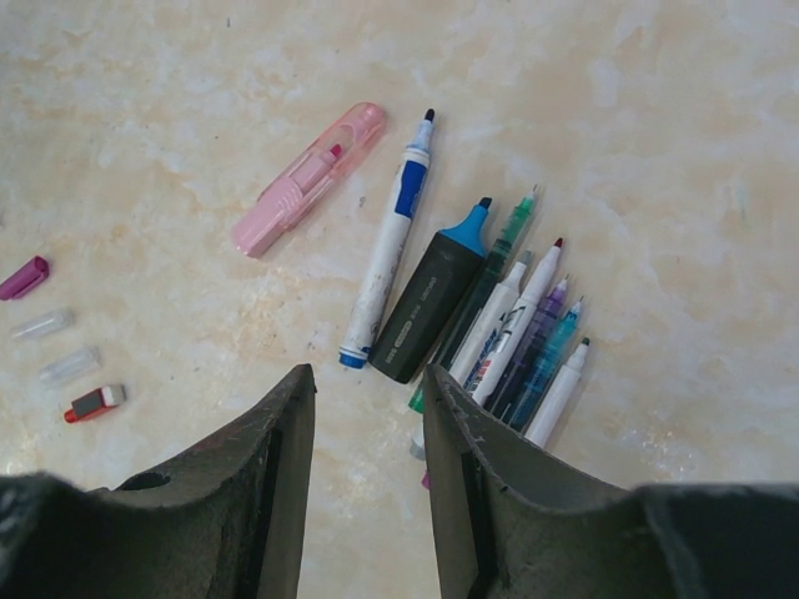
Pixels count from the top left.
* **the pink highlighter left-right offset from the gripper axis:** 22 mm left
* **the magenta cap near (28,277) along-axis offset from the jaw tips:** 164 mm
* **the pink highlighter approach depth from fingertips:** 169 mm
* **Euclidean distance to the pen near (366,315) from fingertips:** 123 mm
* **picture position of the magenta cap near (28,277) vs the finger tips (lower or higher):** higher
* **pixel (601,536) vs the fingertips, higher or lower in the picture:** lower
